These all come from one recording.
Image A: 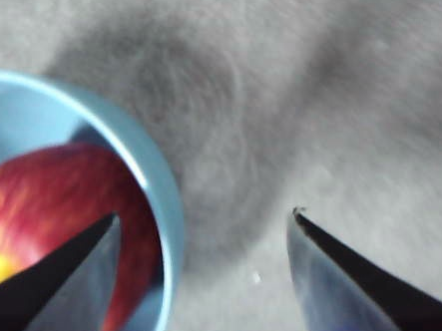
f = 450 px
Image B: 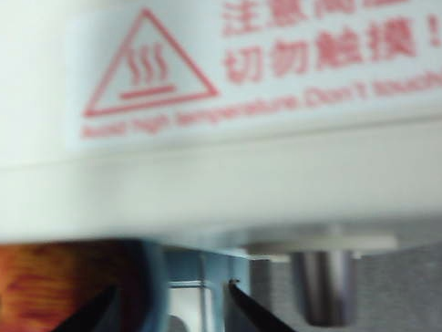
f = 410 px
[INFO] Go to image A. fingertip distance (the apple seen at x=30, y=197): 2.3 inches.
